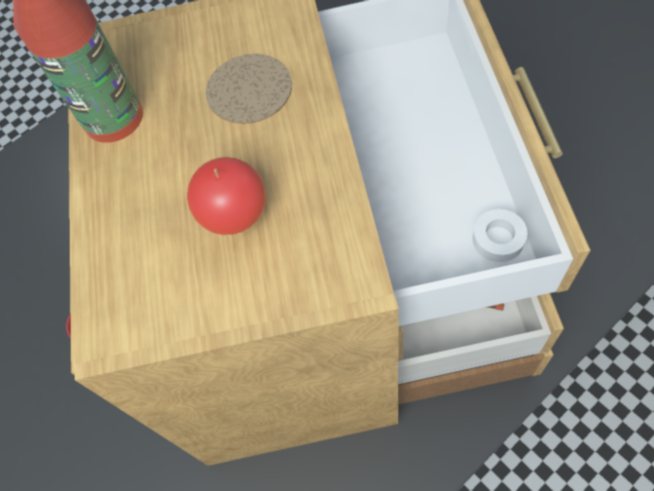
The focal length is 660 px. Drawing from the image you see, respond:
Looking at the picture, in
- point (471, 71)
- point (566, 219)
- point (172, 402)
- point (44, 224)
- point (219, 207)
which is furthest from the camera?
point (44, 224)

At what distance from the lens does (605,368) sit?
195.4cm

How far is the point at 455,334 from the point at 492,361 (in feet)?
0.208

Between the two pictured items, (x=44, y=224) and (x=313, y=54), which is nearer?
(x=313, y=54)

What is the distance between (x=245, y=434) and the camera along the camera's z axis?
89.3cm

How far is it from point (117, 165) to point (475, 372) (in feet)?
1.880

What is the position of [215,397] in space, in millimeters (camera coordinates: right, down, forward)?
(-124, 169, 727)

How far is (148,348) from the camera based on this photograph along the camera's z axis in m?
0.606

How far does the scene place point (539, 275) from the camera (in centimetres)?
66.6

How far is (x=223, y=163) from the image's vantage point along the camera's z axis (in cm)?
61.2

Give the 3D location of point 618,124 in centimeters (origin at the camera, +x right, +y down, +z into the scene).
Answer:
(54.8, -22.8, 123.8)

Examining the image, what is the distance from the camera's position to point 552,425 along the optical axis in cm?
189.4

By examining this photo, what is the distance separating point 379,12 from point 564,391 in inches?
57.29

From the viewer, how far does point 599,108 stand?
1259mm

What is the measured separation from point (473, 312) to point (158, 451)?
53.9 cm

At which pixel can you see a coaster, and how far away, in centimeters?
[248,89], 73.5 centimeters

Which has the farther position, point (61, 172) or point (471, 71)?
point (61, 172)

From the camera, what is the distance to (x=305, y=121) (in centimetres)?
71.1
